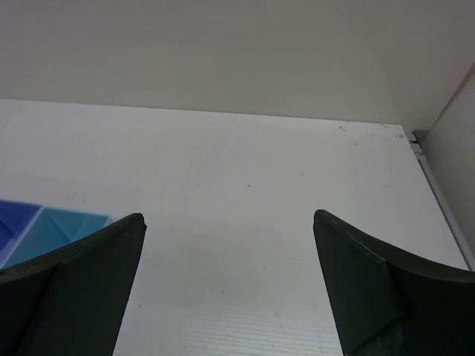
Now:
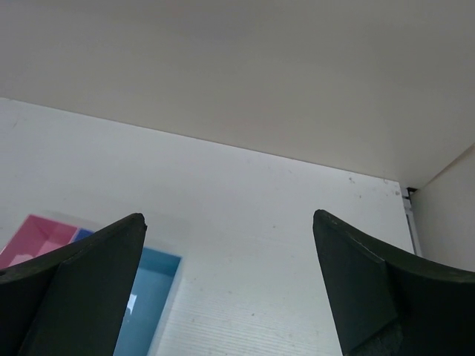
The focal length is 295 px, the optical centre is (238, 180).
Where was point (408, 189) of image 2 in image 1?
[415, 133]
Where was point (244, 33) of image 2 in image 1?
out of view
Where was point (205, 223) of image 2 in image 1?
[162, 191]
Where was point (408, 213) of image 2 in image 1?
[420, 158]
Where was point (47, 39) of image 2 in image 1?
out of view
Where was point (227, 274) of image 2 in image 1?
[188, 244]
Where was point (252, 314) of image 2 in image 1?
[223, 291]
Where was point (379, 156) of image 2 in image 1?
[369, 92]
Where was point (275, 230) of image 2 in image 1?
[251, 189]
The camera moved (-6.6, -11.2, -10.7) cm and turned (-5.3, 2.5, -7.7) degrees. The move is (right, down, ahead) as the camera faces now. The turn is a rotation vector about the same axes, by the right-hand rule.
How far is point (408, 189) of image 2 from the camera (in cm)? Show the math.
Match in image 1: (415, 133)
Lens distortion: small
Corrected for the turn = (415, 133) rotated by (5.3, -2.5, 7.7) degrees = (407, 129)
Parallax in y = 129 − 189 = -60 px
Pixels from centre = 129 − 180 = -51 px
Depth = (focal length × move down − pixels from centre × move ahead) / parallax = (295 × (-11.2) − (-51) × (-10.7)) / (-60) = (-3304 − 545.7) / (-60) = -3849.7 / (-60) = 64.2 cm
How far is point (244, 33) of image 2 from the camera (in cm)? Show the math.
Match in image 1: out of view, so can't triangulate
Estimated depth ≈ 41.9 cm
